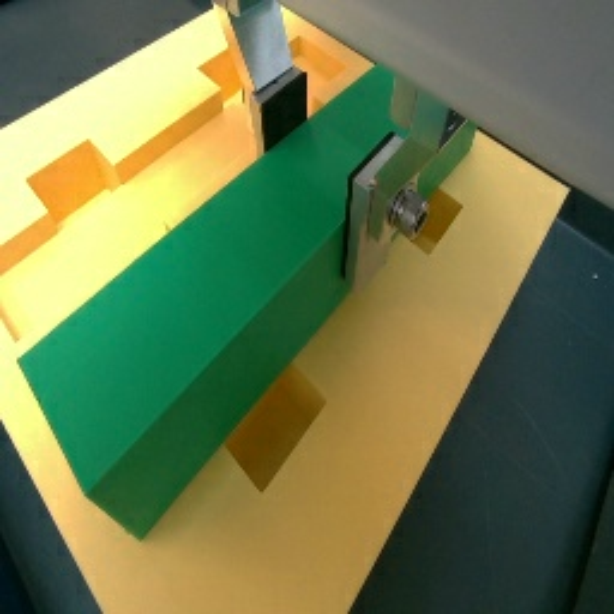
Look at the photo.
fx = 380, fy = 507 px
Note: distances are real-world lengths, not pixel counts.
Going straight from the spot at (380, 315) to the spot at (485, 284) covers 4.8 centimeters.
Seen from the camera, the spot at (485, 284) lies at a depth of 15.7 centimeters.
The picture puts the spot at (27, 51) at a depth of 31.7 centimeters.
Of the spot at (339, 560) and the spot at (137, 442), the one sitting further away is the spot at (339, 560).
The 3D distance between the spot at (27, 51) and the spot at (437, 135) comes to 37.0 centimeters.
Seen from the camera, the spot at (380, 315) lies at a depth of 14.9 centimeters.
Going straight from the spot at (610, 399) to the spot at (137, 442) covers 23.0 centimeters.
